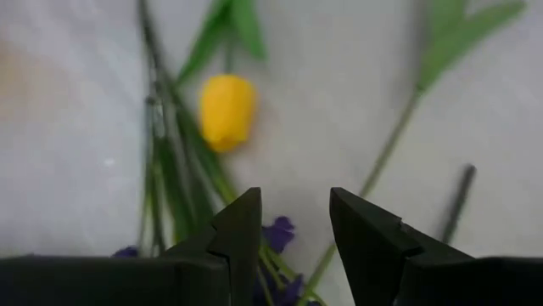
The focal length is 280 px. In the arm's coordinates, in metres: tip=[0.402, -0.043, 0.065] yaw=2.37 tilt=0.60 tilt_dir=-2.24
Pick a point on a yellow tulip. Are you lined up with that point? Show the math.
Yellow tulip: at (229, 93)
Where the gripper would land if it went straight down: (297, 212)
Offset right in the picture ≈ -0.039 m
Offset up in the picture ≈ 0.067 m
Picture right, in the arm's axes = (cos(yaw), sin(yaw)) = (cos(2.37), sin(2.37)) = (-0.717, 0.697)
Picture up, in the arm's axes = (-sin(yaw), cos(yaw)) = (-0.697, -0.717)
Move = offset right · picture right + offset up · picture up = -0.039 · (-0.717, 0.697) + 0.067 · (-0.697, -0.717) = (-0.019, -0.075) m
Goal = tip + move = (0.402, -0.043) + (-0.019, -0.075) = (0.383, -0.118) m
Length of the move = √((-0.019)² + (-0.075)²) = 0.077 m
Lined up (within 0.02 m)? 0.077 ≥ 0.02, so no
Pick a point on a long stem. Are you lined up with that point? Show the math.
Long stem: at (383, 158)
Where the gripper would land if it went straight down: (297, 212)
Offset right in the picture ≈ 0.056 m
Offset up in the picture ≈ 0.034 m
Picture right, in the arm's axes = (cos(yaw), sin(yaw)) = (cos(2.37), sin(2.37)) = (-0.717, 0.697)
Picture up, in the arm's axes = (-sin(yaw), cos(yaw)) = (-0.697, -0.717)
Move = offset right · picture right + offset up · picture up = 0.056 · (-0.717, 0.697) + 0.034 · (-0.697, -0.717) = (-0.064, 0.015) m
Goal = tip + move = (0.402, -0.043) + (-0.064, 0.015) = (0.338, -0.028) m
Length of the move = √((-0.064)² + 0.015²) = 0.066 m
Lined up (within 0.02 m)? 0.066 ≥ 0.02, so no
